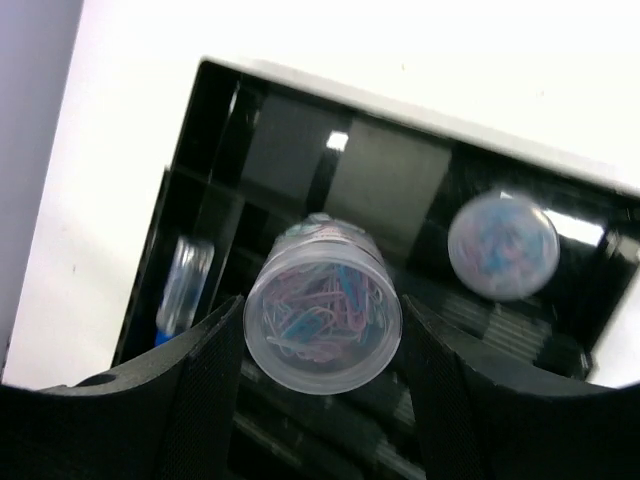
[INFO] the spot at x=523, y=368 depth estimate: 3.1 inches.
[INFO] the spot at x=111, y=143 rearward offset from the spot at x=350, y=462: 3.7 inches.
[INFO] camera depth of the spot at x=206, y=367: 3.6 inches.
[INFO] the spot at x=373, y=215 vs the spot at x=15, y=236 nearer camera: The spot at x=373, y=215.
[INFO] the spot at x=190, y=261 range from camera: 13.4 inches.
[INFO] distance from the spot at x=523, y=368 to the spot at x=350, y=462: 11.1 inches.
